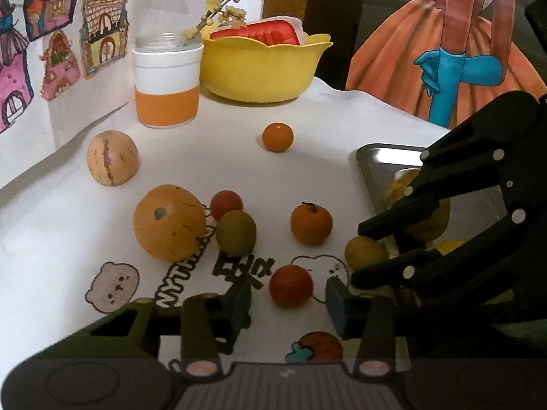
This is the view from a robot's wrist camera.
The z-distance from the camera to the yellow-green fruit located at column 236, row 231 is 17.9cm.
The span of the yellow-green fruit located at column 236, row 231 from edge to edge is 2.5cm.
